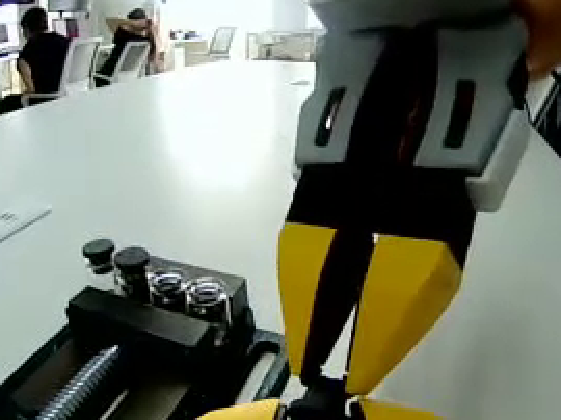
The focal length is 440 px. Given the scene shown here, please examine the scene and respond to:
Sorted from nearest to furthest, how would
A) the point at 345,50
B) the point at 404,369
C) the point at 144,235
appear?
the point at 345,50 → the point at 404,369 → the point at 144,235

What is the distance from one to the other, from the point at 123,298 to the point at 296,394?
0.328 feet

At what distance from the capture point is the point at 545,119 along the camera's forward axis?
0.89 meters

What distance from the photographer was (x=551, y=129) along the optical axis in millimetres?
905

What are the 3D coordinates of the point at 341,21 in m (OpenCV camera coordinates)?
(0.023, -0.074, 0.160)

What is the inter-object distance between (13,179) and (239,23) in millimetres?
5372

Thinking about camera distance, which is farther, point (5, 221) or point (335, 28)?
point (5, 221)

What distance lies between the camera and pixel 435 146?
0.411 feet

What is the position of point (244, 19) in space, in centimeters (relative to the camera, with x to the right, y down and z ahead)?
(-52.2, -245.0, 533.4)

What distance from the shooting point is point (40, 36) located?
2.37 m

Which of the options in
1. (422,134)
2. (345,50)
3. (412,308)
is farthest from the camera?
(345,50)

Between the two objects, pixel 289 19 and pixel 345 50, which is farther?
pixel 289 19

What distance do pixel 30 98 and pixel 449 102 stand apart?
9.850ft

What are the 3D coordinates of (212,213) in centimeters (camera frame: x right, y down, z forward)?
(-6.4, 0.3, 41.5)

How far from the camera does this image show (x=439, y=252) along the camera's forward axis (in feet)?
0.36

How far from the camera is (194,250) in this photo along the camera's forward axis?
34.8cm

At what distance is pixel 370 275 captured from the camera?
119mm

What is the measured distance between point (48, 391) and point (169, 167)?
388 millimetres

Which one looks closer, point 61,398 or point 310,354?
point 310,354

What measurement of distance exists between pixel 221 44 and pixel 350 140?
16.888 ft

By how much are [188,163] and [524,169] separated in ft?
1.50

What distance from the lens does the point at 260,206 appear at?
1.399 ft

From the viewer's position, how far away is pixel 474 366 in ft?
0.72
